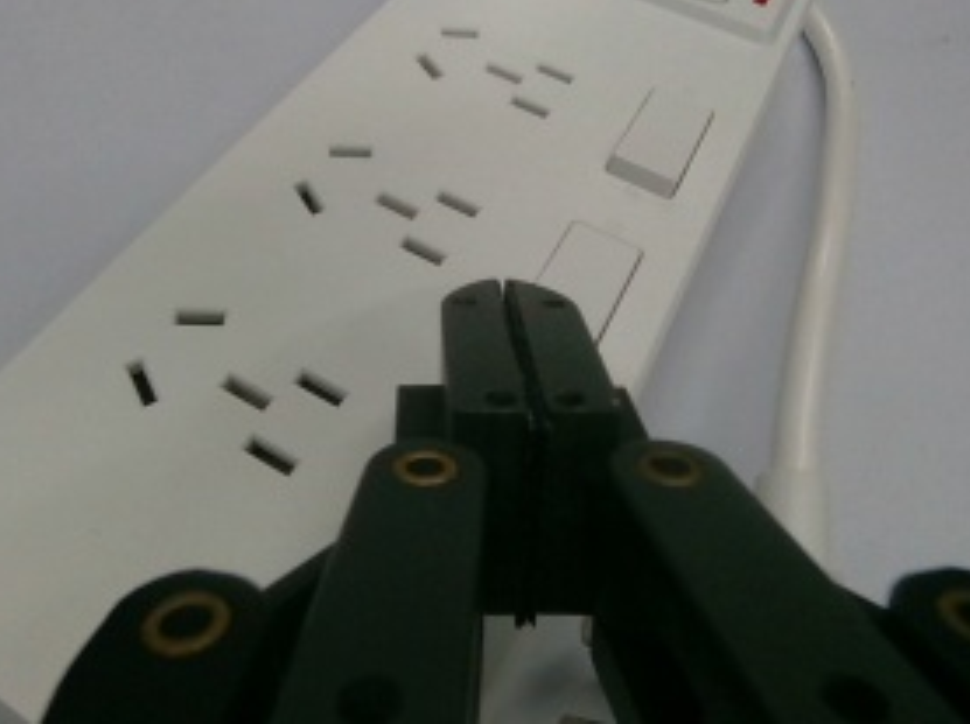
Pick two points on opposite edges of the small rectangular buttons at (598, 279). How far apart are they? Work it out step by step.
Real span ≈ 1.3 cm
Endpoints: (557, 253), (621, 295)
Span in the image = √((621 − 557)² + (295 − 253)²) = 77 px
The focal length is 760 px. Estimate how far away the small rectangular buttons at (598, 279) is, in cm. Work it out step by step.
Depth = focal length × real span ÷ span in the image = 760 × 1.3 ÷ 77 = 12.8 cm
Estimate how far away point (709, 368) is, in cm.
15.1
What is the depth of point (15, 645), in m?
0.093
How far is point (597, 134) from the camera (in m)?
0.152
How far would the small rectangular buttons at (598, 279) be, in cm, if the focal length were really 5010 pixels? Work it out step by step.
Depth = focal length × real span ÷ span in the image = 5010 × 1.3 ÷ 77 = 84.6 cm
